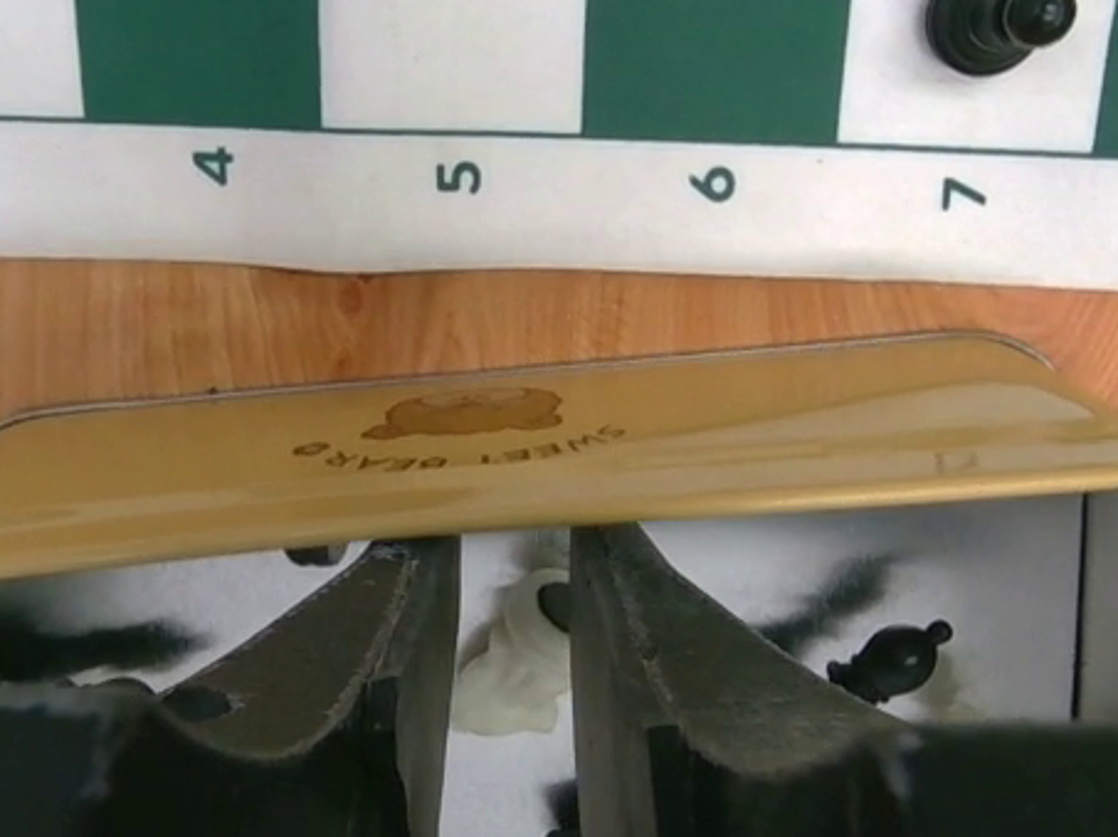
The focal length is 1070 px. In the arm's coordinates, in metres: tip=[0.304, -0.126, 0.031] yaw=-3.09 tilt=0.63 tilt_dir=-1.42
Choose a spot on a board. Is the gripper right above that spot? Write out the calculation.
Board: at (307, 18)
Going straight down, the gripper lands at: (525, 450)
Error right in the image ≈ -0.031 m
Error up in the image ≈ 0.065 m
Image right, in the arm's axes = (cos(yaw), sin(yaw)) = (cos(-3.09), sin(-3.09)) = (-0.999, -0.052)
Image up, in the arm's axes = (-sin(yaw), cos(yaw)) = (0.052, -0.999)
Move = error right × image right + error up × image up = -0.031 × (-0.999, -0.052) + 0.065 × (0.052, -0.999) = (0.034, -0.063) m
Target = tip + move = (0.304, -0.126) + (0.034, -0.063) = (0.338, -0.189) m
Distance to move = √(0.034² + (-0.063)²) = 0.072 m
Lined up (within 0.02 m)? 0.072 ≥ 0.02, so no
